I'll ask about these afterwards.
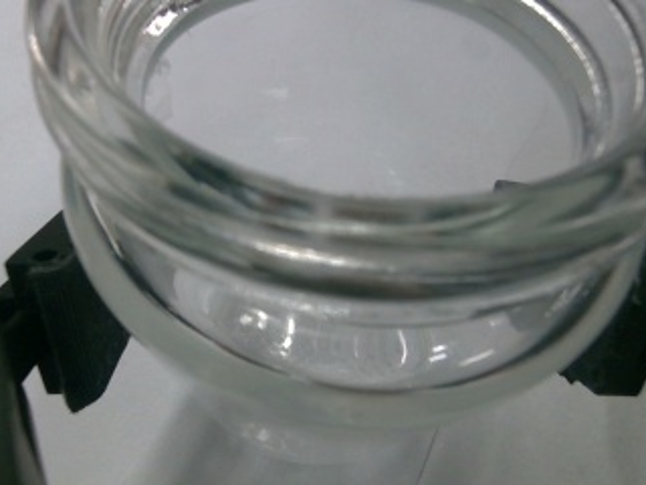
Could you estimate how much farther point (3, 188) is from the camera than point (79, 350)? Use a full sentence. How much farther point (3, 188) is than point (79, 350) from the camera: 9.4 cm.
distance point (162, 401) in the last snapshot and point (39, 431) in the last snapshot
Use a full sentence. Going straight from point (162, 401) in the last snapshot to point (39, 431) in the last snapshot covers 3.7 cm.
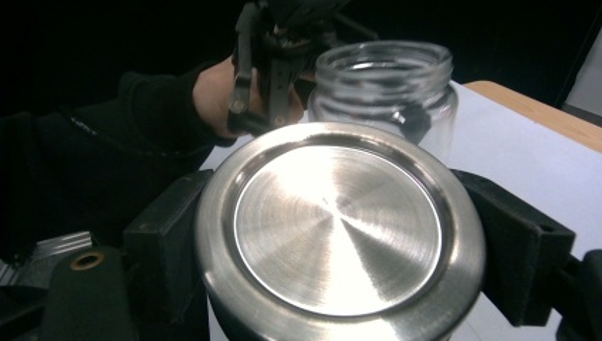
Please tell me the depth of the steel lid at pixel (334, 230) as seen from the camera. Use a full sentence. The picture puts the steel lid at pixel (334, 230) at a depth of 7.4 cm.
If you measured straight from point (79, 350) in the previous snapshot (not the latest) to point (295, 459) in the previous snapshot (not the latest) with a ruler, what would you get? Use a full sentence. Between point (79, 350) in the previous snapshot (not the latest) and point (295, 459) in the previous snapshot (not the latest), the distance is 6.6 cm.
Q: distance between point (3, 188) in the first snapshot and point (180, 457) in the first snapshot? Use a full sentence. Point (180, 457) in the first snapshot lies at a distance from point (3, 188) in the first snapshot of about 13.0 cm.
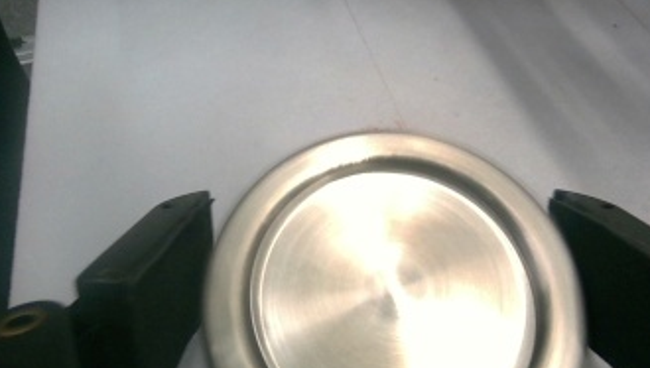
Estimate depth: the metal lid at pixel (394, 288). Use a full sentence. In this image, the depth of the metal lid at pixel (394, 288) is roughly 7.2 cm.
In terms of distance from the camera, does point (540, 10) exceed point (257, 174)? Yes
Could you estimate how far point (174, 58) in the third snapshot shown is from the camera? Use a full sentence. From where the picture was taken, point (174, 58) in the third snapshot shown is about 14.2 cm away.
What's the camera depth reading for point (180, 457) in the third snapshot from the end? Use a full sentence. The distance between the camera and point (180, 457) in the third snapshot from the end comes out to 12.6 cm.
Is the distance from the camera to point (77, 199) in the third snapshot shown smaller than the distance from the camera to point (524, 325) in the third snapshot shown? No
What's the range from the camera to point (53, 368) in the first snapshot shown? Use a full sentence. The z-distance from the camera to point (53, 368) in the first snapshot shown is 7.6 cm.
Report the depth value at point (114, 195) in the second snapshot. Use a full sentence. The distance from the camera to point (114, 195) in the second snapshot is 29.8 cm.
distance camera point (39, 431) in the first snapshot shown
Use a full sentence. Looking through the camera, point (39, 431) in the first snapshot shown is about 12.5 cm away.
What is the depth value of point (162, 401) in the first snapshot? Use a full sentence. The distance from the camera to point (162, 401) in the first snapshot is 13.3 cm.
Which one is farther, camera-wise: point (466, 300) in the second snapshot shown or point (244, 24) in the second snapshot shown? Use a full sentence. Comparing point (244, 24) in the second snapshot shown and point (466, 300) in the second snapshot shown, the more distant object is point (244, 24) in the second snapshot shown.
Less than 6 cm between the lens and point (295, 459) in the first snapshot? No
